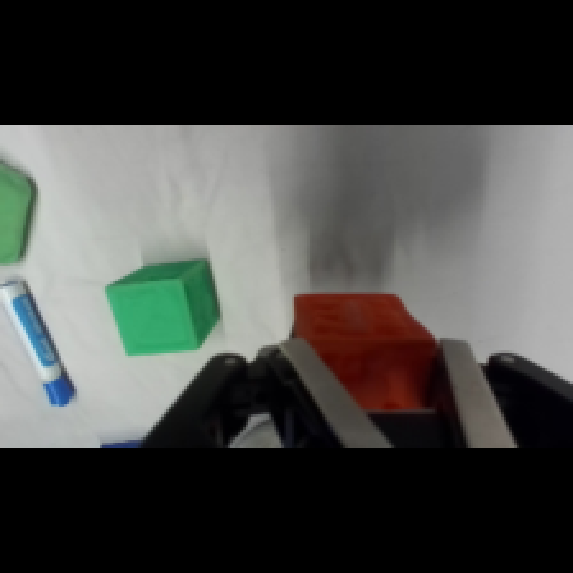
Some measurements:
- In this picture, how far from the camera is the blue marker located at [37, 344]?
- Approximately 27 cm
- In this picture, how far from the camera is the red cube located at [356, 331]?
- Approximately 12 cm
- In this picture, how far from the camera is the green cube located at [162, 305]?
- Approximately 21 cm
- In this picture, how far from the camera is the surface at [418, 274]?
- Approximately 24 cm
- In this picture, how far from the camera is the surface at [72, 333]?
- Approximately 28 cm
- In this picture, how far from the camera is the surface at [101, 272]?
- Approximately 26 cm
